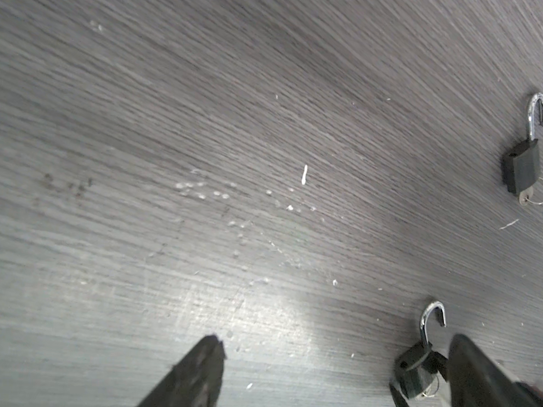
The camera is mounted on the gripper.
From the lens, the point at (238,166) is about 0.15 m away.
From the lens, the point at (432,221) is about 0.20 m away.
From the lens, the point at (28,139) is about 0.13 m away.
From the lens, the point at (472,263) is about 0.22 m away.
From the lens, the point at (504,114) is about 0.19 m away.
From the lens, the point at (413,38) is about 0.16 m away.
